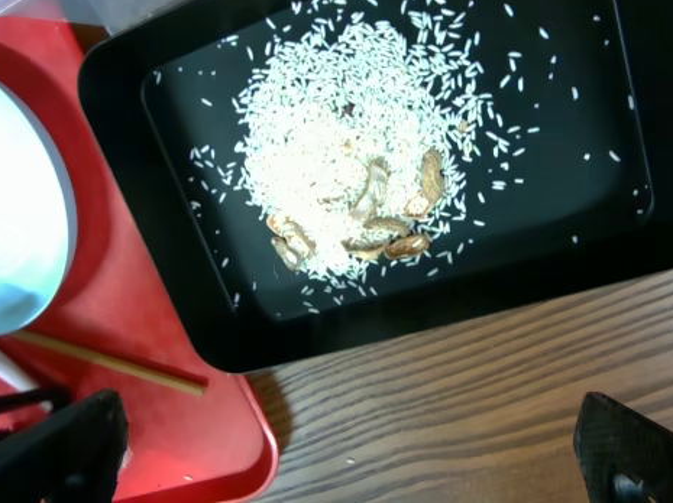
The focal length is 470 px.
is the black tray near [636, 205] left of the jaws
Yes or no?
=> no
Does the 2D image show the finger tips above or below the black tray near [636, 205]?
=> below
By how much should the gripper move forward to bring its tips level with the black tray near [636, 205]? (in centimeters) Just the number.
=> 15.8
